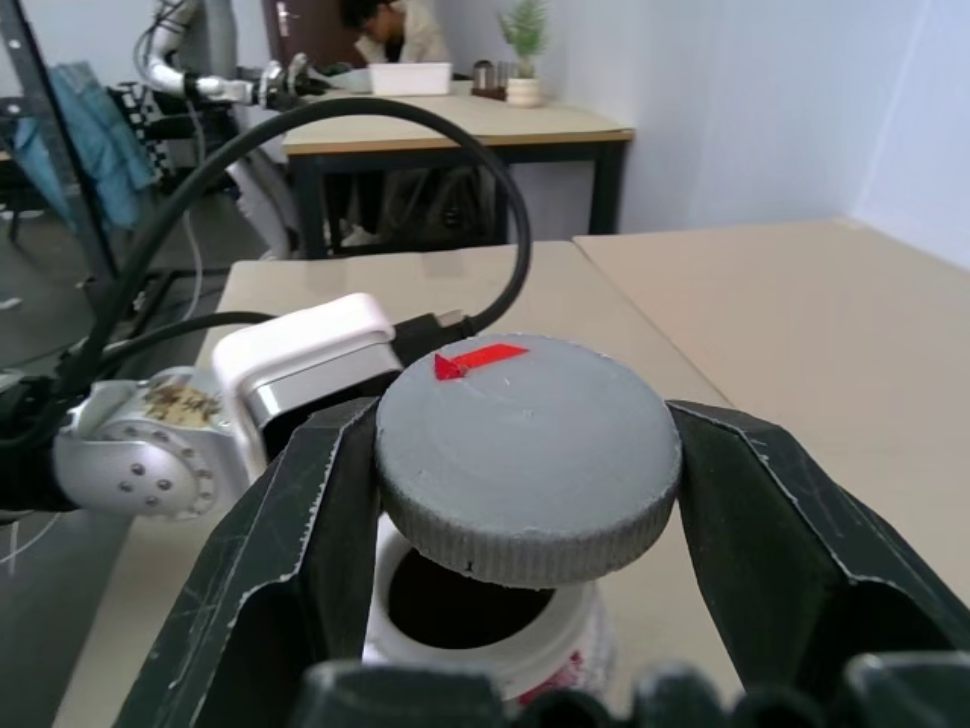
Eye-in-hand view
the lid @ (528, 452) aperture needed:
2 inches
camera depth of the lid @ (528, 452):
3 inches
